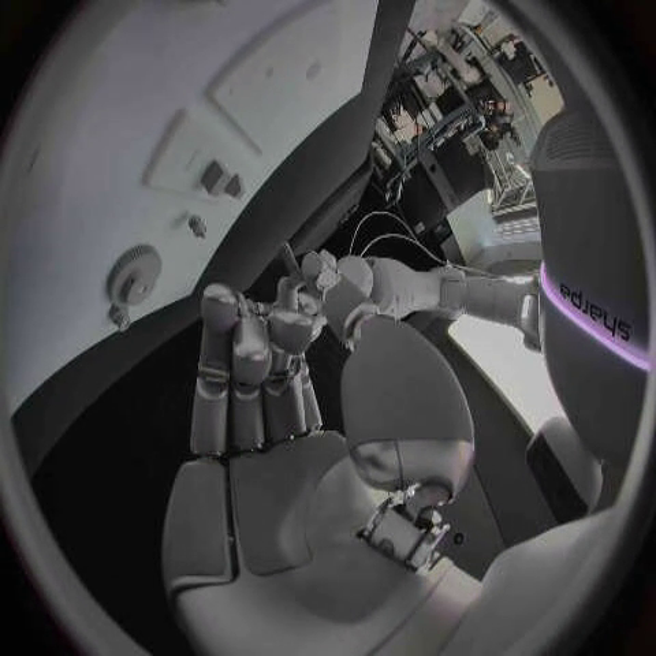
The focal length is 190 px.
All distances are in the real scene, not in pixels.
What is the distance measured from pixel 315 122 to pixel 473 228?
12.180ft

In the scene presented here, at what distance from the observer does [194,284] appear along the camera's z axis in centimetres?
26.9

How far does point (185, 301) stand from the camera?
0.294 m

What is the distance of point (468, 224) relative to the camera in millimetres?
2464

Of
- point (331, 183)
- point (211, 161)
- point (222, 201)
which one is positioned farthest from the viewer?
point (331, 183)

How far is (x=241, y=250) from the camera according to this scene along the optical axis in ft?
1.213

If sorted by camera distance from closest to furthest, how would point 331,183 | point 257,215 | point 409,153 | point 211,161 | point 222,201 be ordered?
point 211,161 → point 222,201 → point 257,215 → point 331,183 → point 409,153

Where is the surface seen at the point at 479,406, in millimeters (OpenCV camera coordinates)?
(1639, 666, 1459)

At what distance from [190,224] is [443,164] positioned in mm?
1257

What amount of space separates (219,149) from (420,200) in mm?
1152

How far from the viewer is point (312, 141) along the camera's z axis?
23.2 centimetres

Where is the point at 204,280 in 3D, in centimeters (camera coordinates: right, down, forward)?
(-23.3, -7.4, 31.5)

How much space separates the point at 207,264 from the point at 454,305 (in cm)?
56.2

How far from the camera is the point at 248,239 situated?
0.358 m

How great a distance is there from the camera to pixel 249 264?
48.3 centimetres

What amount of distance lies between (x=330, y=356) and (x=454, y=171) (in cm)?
181.1

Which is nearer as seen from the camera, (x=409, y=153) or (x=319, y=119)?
(x=319, y=119)

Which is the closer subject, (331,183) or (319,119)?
(319,119)

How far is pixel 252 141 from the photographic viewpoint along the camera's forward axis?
13.9 centimetres

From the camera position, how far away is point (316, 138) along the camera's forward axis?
232 millimetres

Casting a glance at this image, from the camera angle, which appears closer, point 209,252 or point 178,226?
point 178,226

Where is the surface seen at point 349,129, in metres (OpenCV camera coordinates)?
(0.050, -0.301, 0.271)

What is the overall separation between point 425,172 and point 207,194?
1159 mm
